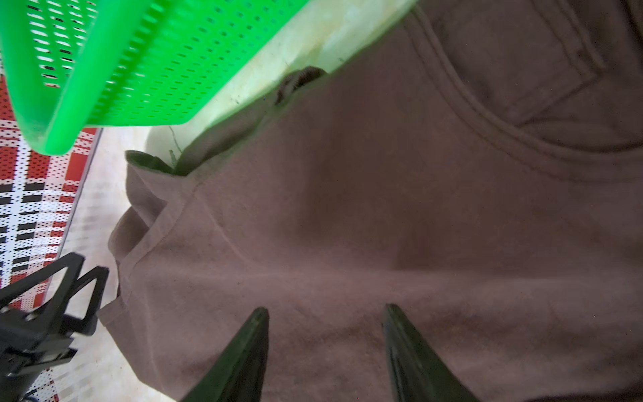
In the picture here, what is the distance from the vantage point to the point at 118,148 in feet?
1.004

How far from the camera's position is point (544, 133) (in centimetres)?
10.5

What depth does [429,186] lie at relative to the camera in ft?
0.408

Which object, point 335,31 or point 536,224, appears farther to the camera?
point 335,31

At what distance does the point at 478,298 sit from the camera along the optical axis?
11.9cm

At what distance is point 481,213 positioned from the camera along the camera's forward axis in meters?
0.118

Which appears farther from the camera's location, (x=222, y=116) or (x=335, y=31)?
(x=222, y=116)

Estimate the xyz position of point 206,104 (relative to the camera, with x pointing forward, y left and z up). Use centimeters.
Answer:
(20.7, 10.6, 8.1)

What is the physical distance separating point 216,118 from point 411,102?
0.170 meters

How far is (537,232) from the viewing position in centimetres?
10.8

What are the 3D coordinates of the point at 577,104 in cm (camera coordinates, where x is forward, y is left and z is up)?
(10.0, -11.4, 3.9)

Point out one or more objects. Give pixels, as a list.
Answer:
- basket (122,69)

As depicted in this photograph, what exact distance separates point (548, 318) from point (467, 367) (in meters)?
0.046

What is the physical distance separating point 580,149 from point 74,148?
2.063 feet

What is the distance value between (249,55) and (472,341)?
22.8 cm

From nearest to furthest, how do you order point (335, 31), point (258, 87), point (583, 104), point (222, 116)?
point (583, 104)
point (335, 31)
point (258, 87)
point (222, 116)

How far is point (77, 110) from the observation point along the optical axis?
0.129 m

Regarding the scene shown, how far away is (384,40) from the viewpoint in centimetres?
13.0
